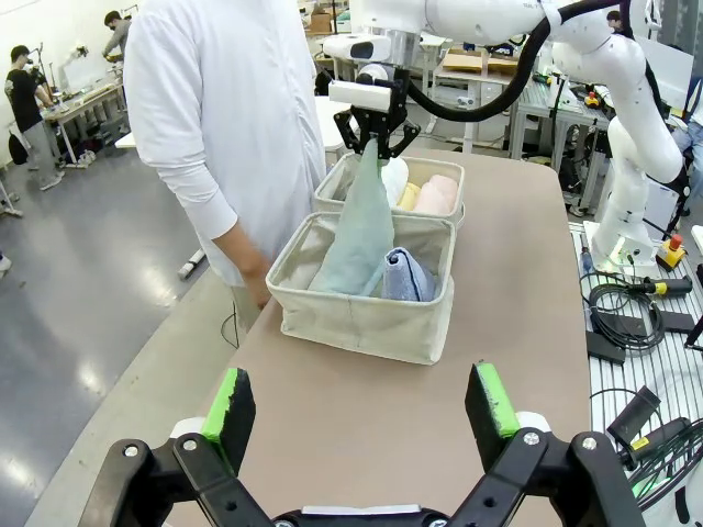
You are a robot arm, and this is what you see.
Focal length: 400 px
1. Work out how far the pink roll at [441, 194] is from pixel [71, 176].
4.35 m
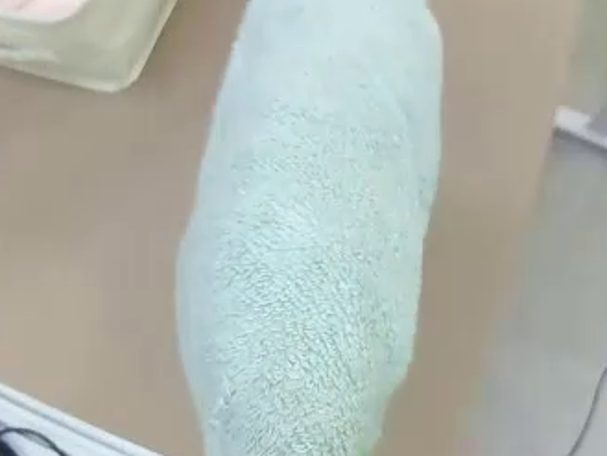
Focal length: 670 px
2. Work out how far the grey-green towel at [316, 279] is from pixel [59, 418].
0.64 m
